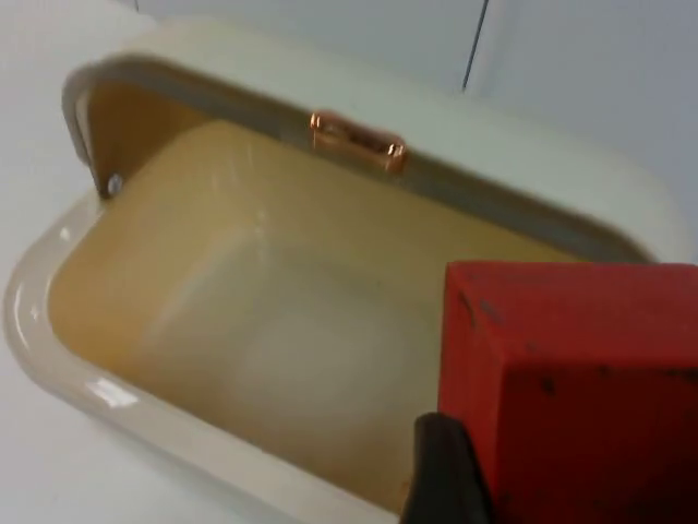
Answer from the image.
nearer the camera? the open box seen at x=44, y=329 or the red block seen at x=578, y=382 The red block
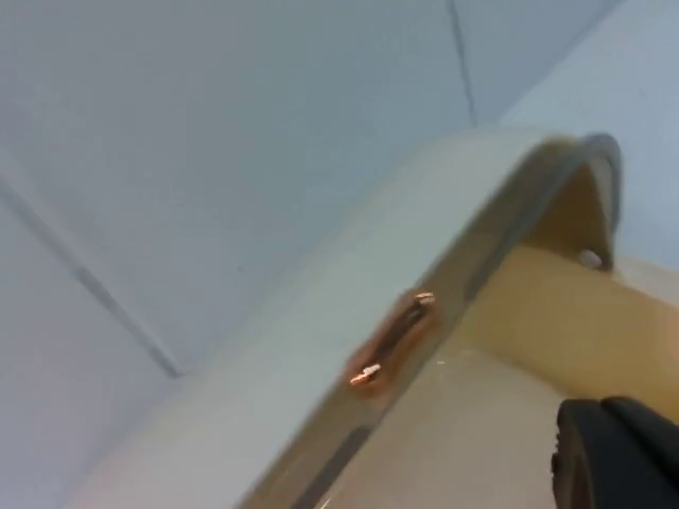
nearer the camera? the small copper-coloured clasp seen at x=393, y=339 or point x=24, y=138 The small copper-coloured clasp seen at x=393, y=339
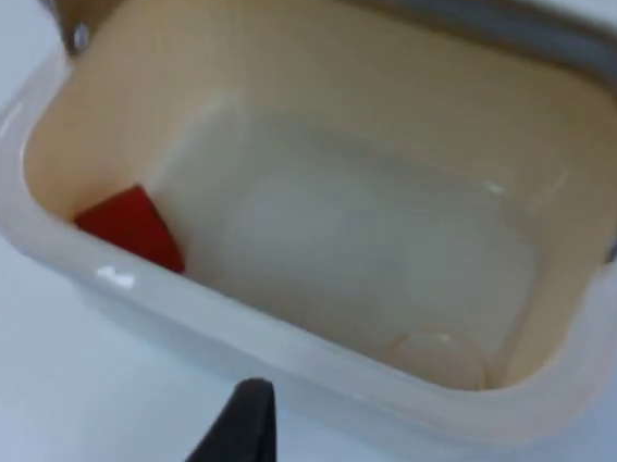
nearer the camera? point x=2, y=161 or the red block seen at x=132, y=228 Point x=2, y=161
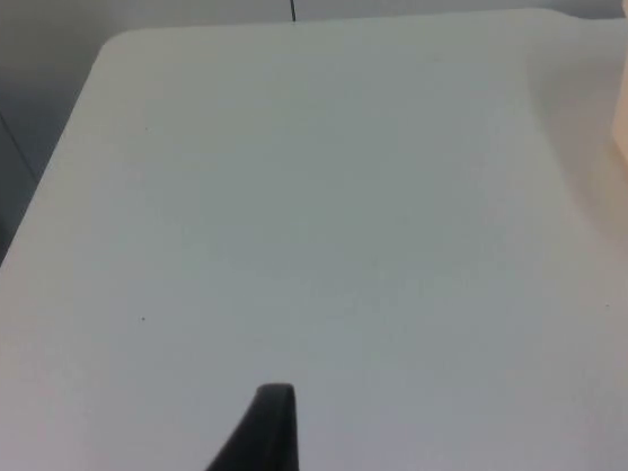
nearer the camera? point x=374, y=430 or point x=323, y=239 Point x=374, y=430
